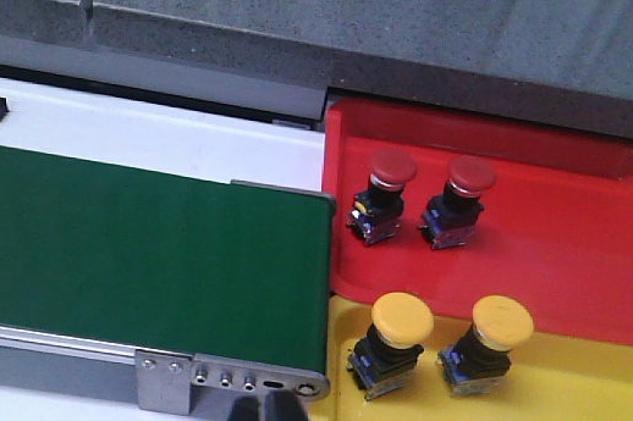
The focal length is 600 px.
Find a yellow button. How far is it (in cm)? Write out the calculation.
Location: (402, 316)
Opposite edges: (390, 293), (415, 343)
Apparent span = sqrt((415 - 390)**2 + (343 - 293)**2) = 56 px
True span ~ 3.6 cm
Depth = focal length * true span / apparent span = 600 * 3.6 / 56 = 38.6 cm
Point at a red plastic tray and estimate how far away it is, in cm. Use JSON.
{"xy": [562, 242], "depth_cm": 53.1}
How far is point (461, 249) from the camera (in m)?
0.51
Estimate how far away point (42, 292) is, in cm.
35.8
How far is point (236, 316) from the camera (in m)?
0.36
